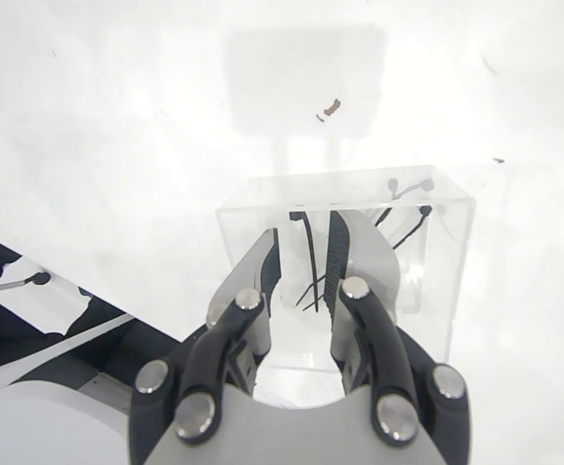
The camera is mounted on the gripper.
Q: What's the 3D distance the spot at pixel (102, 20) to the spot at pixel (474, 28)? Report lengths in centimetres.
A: 15.8 cm
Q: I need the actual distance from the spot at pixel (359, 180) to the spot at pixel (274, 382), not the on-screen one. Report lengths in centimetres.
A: 18.1 cm
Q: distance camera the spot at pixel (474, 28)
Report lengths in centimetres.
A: 9.3 cm
